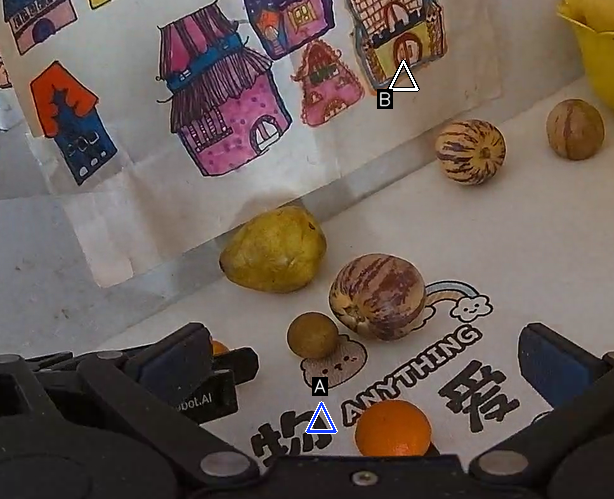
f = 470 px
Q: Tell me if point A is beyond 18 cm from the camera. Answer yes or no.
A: Yes
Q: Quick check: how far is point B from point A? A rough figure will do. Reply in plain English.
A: Approximately 25 cm.
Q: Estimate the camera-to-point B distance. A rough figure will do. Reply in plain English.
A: About 34 cm.
